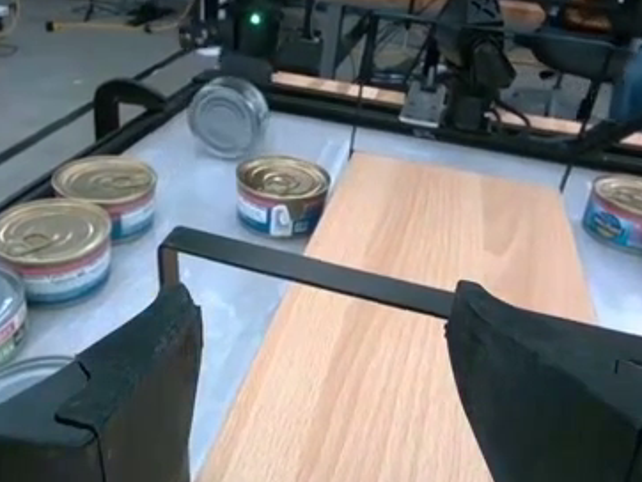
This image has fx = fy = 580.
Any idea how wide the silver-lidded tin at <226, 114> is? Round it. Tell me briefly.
The true width of the silver-lidded tin at <226, 114> is 9 cm.
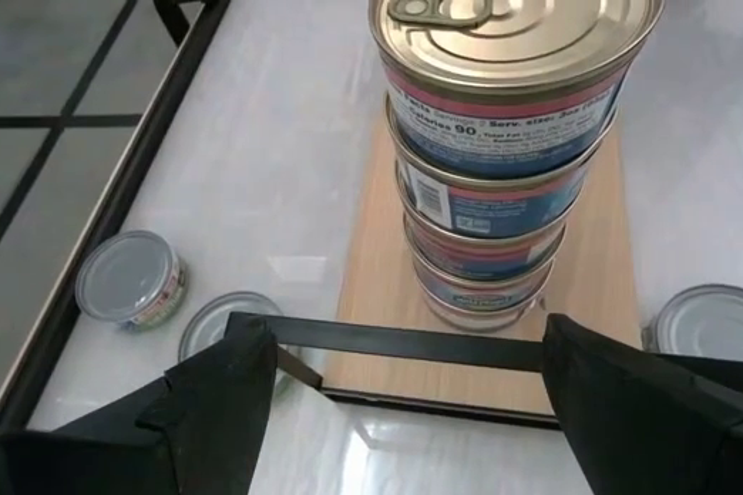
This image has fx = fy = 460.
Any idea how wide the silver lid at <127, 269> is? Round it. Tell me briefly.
The true width of the silver lid at <127, 269> is 9 cm.
